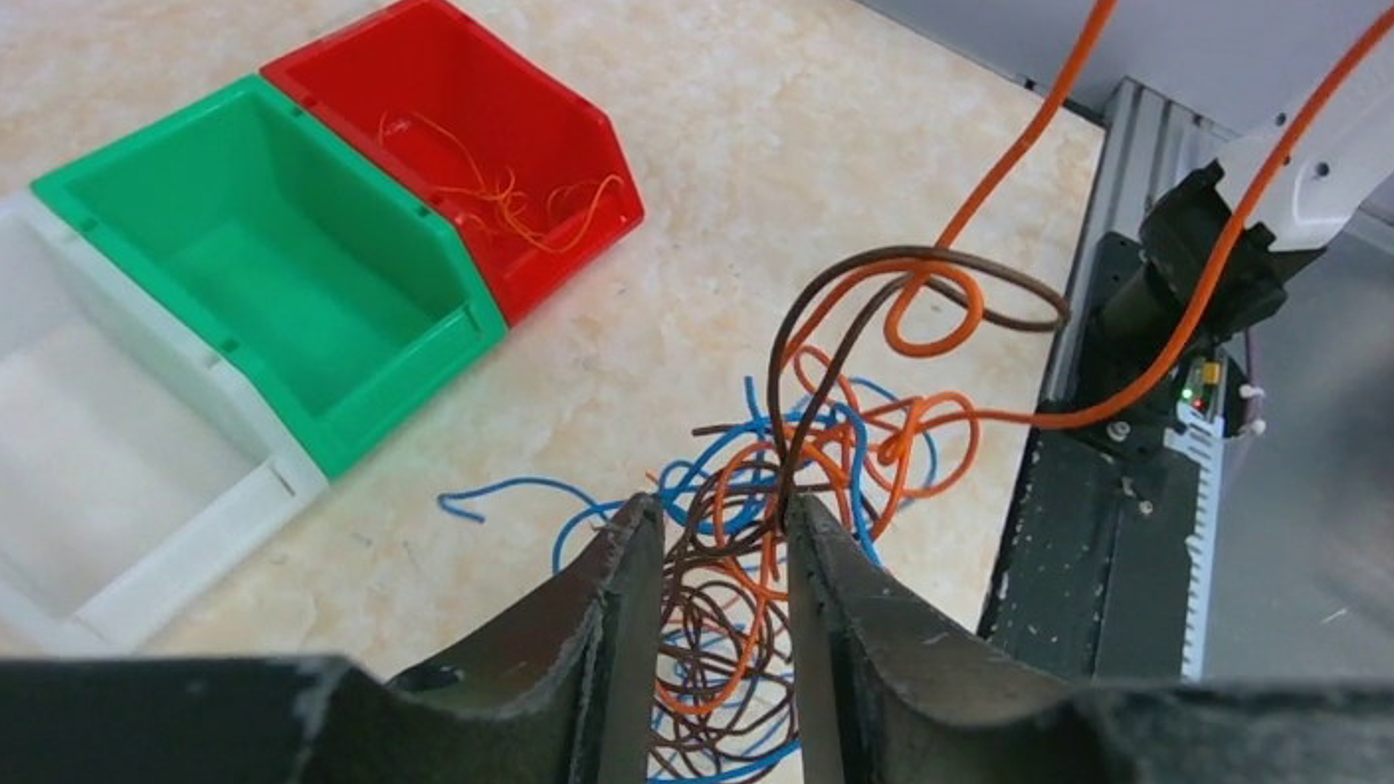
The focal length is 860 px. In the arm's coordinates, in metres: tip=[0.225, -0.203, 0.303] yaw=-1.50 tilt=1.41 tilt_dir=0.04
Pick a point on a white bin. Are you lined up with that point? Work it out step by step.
White bin: pixel (88, 464)
Going straight down, the gripper lands at: (605, 764)
Gap right in the image ≈ -0.256 m
Gap up in the image ≈ 0.122 m
Image right, in the arm's axes = (cos(yaw), sin(yaw)) = (cos(-1.50), sin(-1.50)) = (0.071, -0.997)
Image up, in the arm's axes = (-sin(yaw), cos(yaw)) = (0.997, 0.071)
Move = gap right · image right + gap up · image up = -0.256 · (0.071, -0.997) + 0.122 · (0.997, 0.071) = (0.103, 0.264) m
Goal = tip + move = (0.225, -0.203) + (0.103, 0.264) = (0.328, 0.061) m
Length of the move = √(0.103² + 0.264²) = 0.283 m
Lined up (within 0.02 m)? 0.283 ≥ 0.02, so no
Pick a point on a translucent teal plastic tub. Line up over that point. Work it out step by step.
Translucent teal plastic tub: pixel (244, 216)
Going straight down, the gripper lands at: (605, 764)
Gap right in the image ≈ -0.227 m
Gap up in the image ≈ 0.280 m
Image right, in the arm's axes = (cos(yaw), sin(yaw)) = (cos(-1.50), sin(-1.50)) = (0.071, -0.997)
Image up, in the arm's axes = (-sin(yaw), cos(yaw)) = (0.997, 0.071)
Move = gap right · image right + gap up · image up = -0.227 · (0.071, -0.997) + 0.280 · (0.997, 0.071) = (0.263, 0.246) m
Goal = tip + move = (0.225, -0.203) + (0.263, 0.246) = (0.488, 0.043) m
Length of the move = √(0.263² + 0.246²) = 0.360 m
Lined up before the move (within 0.02 m)? 0.360 ≥ 0.02, so no
